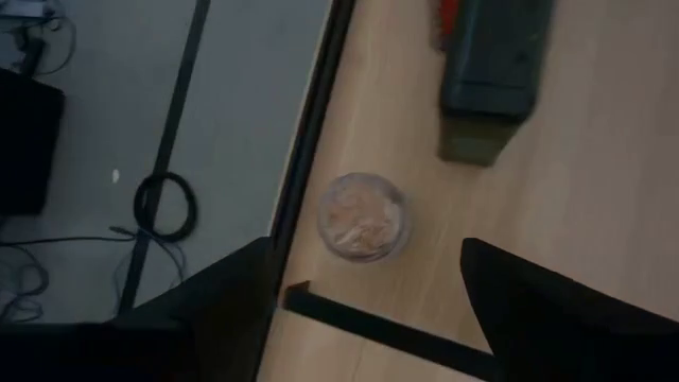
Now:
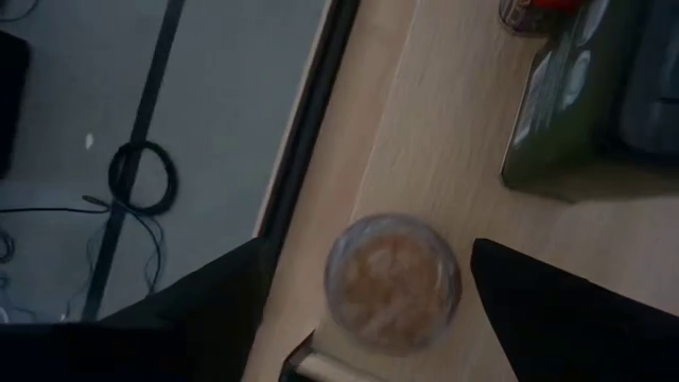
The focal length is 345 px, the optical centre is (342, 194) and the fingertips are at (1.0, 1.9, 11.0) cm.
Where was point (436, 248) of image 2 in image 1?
[389, 191]
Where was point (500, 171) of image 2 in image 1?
[437, 151]
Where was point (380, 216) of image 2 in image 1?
[351, 175]
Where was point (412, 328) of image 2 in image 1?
[371, 236]
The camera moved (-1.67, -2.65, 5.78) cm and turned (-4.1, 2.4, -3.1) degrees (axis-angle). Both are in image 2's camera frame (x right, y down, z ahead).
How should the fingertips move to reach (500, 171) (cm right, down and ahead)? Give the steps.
Same point in image 1: (437, 151)
Lens distortion: small
Without the rotation = (437, 151) rotated by (4.1, -2.4, 3.1) degrees = (425, 131)
Disparity in x = 425 - 500 = -75 px
Pixels from centre = 425 - 342 = 83 px
Depth = (focal length * move right - pixels from centre * move ahead) / disparity = (345 * (-1.67) - 83 * 5.78) / (-75) = (-576.15 - 479.74) / (-75) = -1055.89 / (-75) = 14.1 cm
Right of the camera = (x - centre x) * depth / focal length = (500 - 342) * 14.1 / 345 = 6.5 cm
Down from the camera = (y - centre y) * depth / focal length = (171 - 194) * 14.1 / 345 = -0.9 cm
Offset = (right, down, depth) - fingertips = (6.5, -0.9, 14.1) - (1.0, 1.9, 11.0) = (5.5, -2.8, 3.1) cm
Would closing now pinch that exact spot? no
